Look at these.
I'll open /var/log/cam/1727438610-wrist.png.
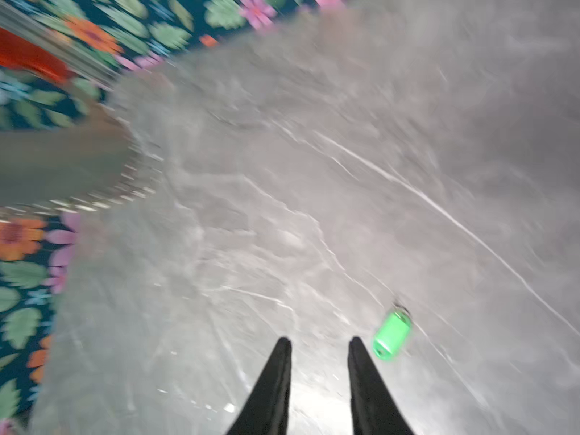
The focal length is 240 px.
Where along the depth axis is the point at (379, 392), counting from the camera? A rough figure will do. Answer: around 0.07 m
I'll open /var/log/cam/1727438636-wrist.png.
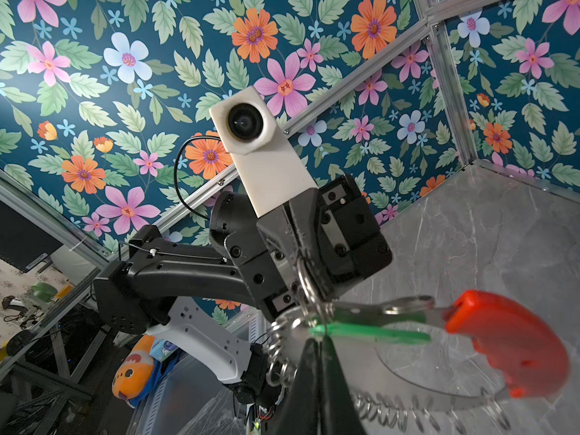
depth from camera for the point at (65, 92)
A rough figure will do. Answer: around 0.59 m
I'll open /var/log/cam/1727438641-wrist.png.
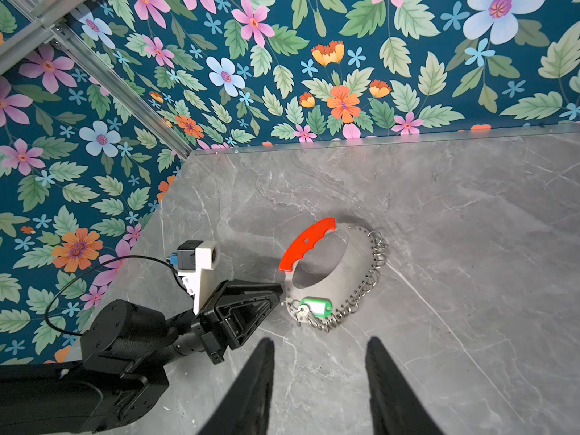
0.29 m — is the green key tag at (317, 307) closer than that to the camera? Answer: no
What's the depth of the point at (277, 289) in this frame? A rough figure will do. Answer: around 0.36 m
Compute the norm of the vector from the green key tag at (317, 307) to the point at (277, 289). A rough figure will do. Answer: around 0.08 m
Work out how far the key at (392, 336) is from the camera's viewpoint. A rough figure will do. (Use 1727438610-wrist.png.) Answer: around 0.24 m
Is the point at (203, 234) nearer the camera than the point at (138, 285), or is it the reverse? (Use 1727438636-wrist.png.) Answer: the point at (138, 285)
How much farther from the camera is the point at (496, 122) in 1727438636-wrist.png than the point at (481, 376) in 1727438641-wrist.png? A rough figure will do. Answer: 0.29 m
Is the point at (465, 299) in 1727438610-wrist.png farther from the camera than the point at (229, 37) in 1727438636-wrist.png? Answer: no
